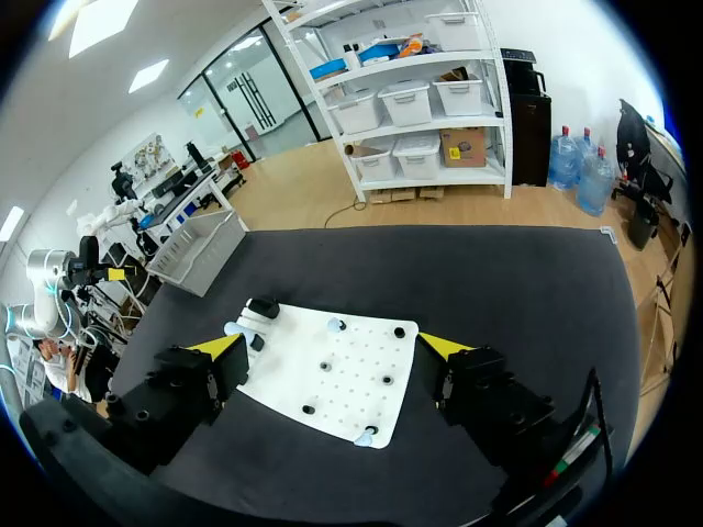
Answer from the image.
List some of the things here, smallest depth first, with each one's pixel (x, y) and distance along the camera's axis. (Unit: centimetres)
- white perforated board: [337, 374]; 25.8 cm
- gray plastic crate: [190, 260]; 65.4 cm
- white storage bin: [458, 98]; 96.1 cm
- white metal shelf: [488, 118]; 97.1 cm
- white storage bin: [406, 102]; 105.2 cm
- white storage bin: [359, 111]; 122.4 cm
- white metal shelf: [492, 174]; 127.0 cm
- cardboard box: [464, 147]; 127.3 cm
- white storage bin: [419, 157]; 134.8 cm
- white storage bin: [383, 166]; 153.5 cm
- cardboard box: [433, 192]; 154.3 cm
- cardboard box: [409, 193]; 163.7 cm
- cardboard box: [379, 197]; 176.0 cm

